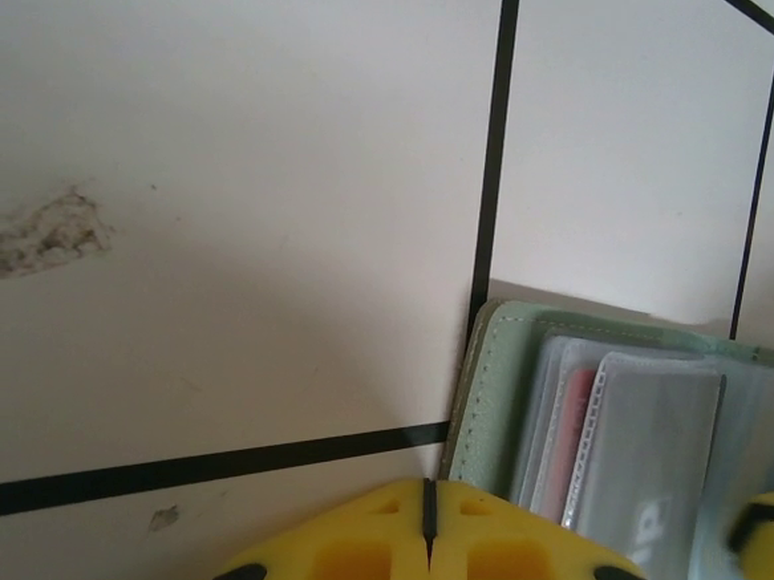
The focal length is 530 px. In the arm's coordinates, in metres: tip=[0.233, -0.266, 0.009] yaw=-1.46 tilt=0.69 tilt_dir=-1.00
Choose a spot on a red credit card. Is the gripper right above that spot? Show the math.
Red credit card: at (576, 422)
Going straight down, the gripper lands at: (423, 502)
Gap right in the image ~ 0.028 m
Gap up in the image ~ 0.013 m
Image right, in the arm's axes = (cos(yaw), sin(yaw)) = (cos(-1.46), sin(-1.46)) = (0.111, -0.994)
Image up, in the arm's axes = (-sin(yaw), cos(yaw)) = (0.994, 0.111)
Move = gap right * image right + gap up * image up = 0.028 * (0.111, -0.994) + 0.013 * (0.994, 0.111) = (0.016, -0.026) m
Goal = tip + move = (0.233, -0.266) + (0.016, -0.026) = (0.249, -0.292) m
Length of the move = sqrt(0.016**2 + (-0.026)**2) = 0.031 m
Lined up (within 0.02 m)? 0.031 >= 0.02, so no
